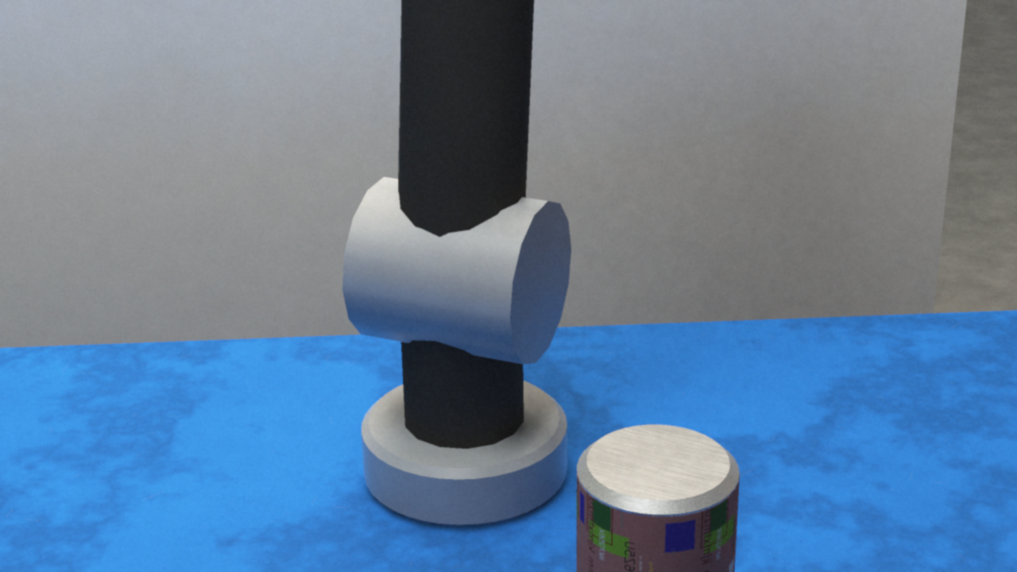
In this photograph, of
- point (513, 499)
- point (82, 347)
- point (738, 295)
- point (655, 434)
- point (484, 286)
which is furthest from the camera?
point (738, 295)

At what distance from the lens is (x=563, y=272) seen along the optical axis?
0.860 metres

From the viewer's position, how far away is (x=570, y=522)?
85.8 centimetres

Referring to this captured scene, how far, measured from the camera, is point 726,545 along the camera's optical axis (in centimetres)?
67.4

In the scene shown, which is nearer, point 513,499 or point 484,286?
point 484,286

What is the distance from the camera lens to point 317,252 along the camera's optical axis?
52.52 inches

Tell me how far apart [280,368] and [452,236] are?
242mm

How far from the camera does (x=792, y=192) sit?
4.372 feet

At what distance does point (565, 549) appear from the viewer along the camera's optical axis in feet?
2.743

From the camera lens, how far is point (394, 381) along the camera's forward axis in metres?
0.993

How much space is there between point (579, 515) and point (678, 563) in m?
0.046

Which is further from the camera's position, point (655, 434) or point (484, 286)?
point (484, 286)

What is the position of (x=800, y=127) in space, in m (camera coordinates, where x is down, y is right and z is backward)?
(-0.124, 0.228, -1.309)

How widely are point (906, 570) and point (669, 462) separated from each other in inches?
7.85

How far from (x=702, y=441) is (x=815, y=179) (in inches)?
26.48

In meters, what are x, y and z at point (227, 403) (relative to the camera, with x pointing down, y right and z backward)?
(0.069, -0.163, -0.973)

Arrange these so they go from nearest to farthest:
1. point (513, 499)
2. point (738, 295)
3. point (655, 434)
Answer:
point (655, 434) → point (513, 499) → point (738, 295)

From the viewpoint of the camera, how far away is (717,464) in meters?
0.677

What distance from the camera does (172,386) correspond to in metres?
0.992

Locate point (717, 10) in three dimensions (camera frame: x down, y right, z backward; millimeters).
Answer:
(-208, 157, -1264)

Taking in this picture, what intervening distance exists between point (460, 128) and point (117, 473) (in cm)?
28.2

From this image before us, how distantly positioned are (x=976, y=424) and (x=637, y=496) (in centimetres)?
35.3
